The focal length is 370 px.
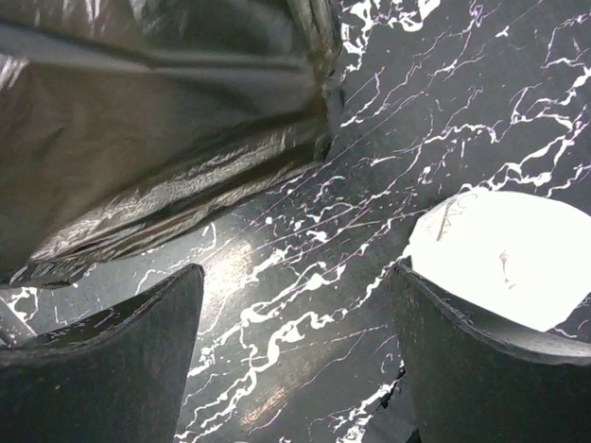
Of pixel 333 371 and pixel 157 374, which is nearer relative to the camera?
pixel 157 374

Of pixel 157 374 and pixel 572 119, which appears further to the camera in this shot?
pixel 572 119

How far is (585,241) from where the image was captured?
29.0cm

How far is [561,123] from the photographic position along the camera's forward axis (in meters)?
0.394

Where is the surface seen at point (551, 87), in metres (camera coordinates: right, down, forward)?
(0.275, -0.144, 0.390)

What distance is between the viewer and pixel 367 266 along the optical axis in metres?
0.390

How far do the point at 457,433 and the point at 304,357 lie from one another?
0.323m

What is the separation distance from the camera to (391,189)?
1.267 feet

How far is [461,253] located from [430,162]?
0.377 ft

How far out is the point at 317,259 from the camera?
386 mm

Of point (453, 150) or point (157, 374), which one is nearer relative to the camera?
point (157, 374)

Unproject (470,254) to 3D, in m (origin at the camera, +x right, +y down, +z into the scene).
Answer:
(0.149, 0.028, 0.312)

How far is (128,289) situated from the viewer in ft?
1.234

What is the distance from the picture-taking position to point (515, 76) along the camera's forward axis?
0.387 meters

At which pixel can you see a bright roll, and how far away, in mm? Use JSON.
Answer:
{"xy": [505, 247], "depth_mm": 306}

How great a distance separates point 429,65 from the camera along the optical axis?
14.96 inches

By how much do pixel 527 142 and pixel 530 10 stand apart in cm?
13.6

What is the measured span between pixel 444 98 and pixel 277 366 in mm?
333
